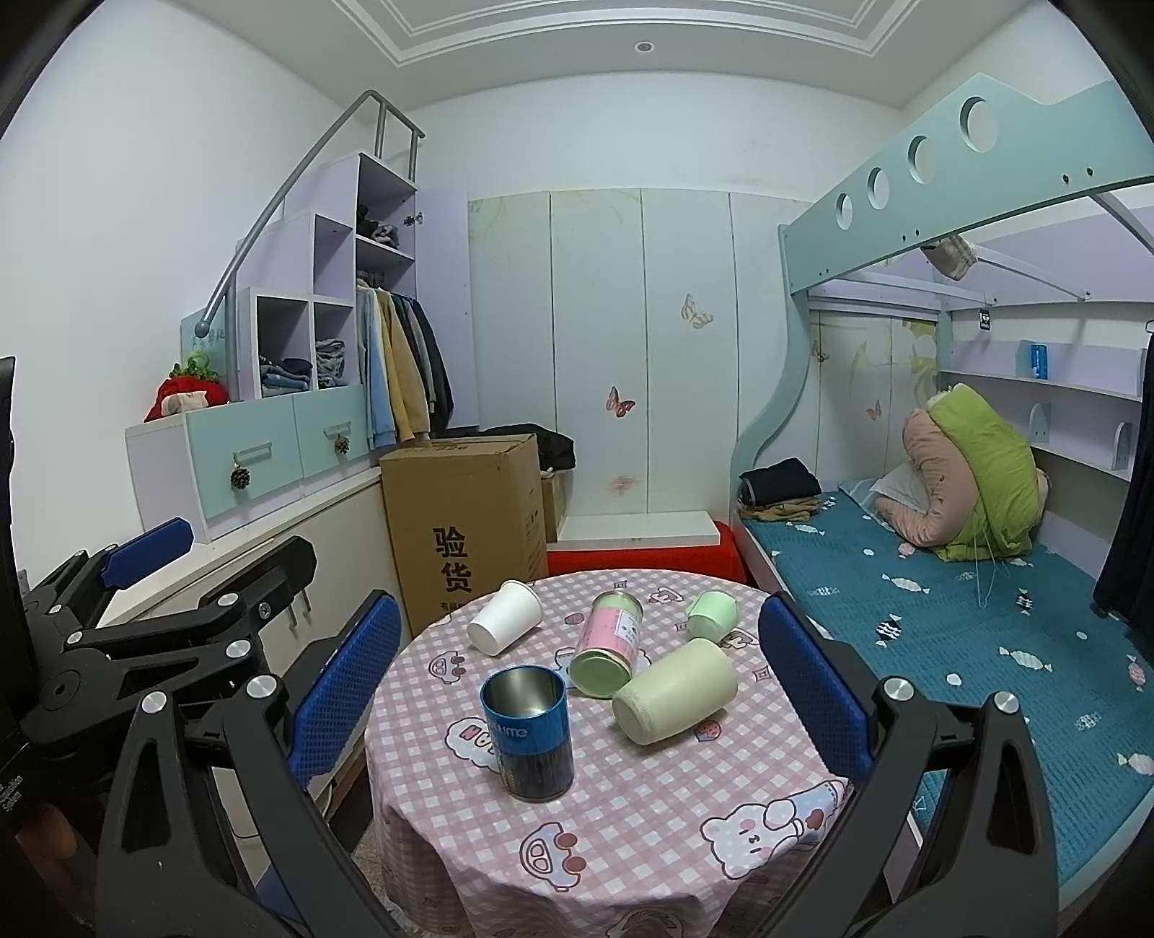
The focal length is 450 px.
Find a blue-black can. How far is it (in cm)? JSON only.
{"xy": [526, 714], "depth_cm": 30.1}
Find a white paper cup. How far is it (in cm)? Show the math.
Location: (514, 610)
Edges: (488, 603), (521, 636)
Apparent span = sqrt((521 - 488)^2 + (636 - 603)^2) = 47 px
Real span: about 5.9 cm
Depth = focal length * real span / apparent span = 450 * 5.9 / 47 = 56.5 cm
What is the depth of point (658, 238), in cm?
169.5
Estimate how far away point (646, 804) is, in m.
0.290
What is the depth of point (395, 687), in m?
0.452
